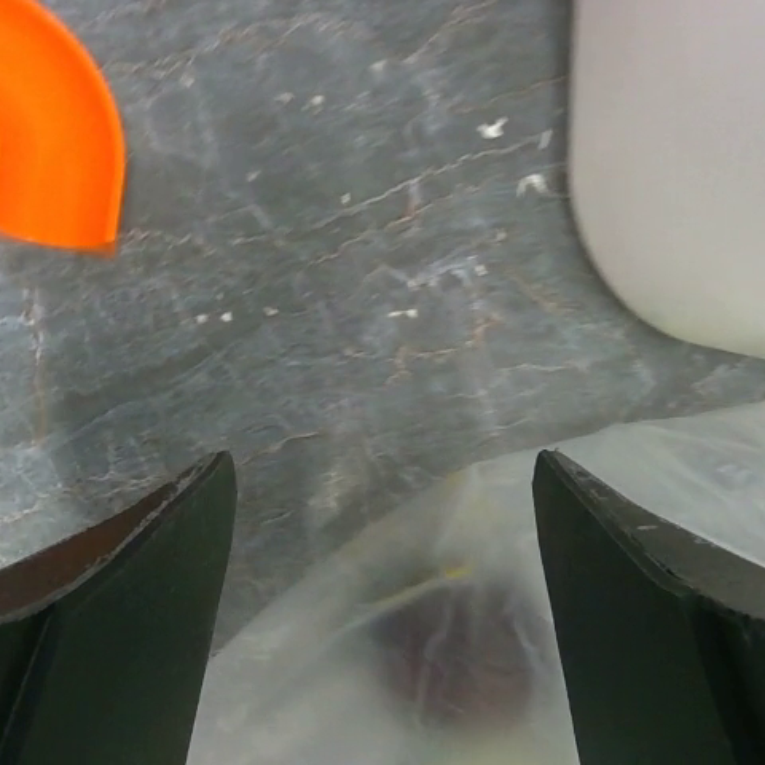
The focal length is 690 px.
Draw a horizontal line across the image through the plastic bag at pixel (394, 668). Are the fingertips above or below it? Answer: Above.
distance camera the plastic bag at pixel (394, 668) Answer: Approximately 8.7 inches.
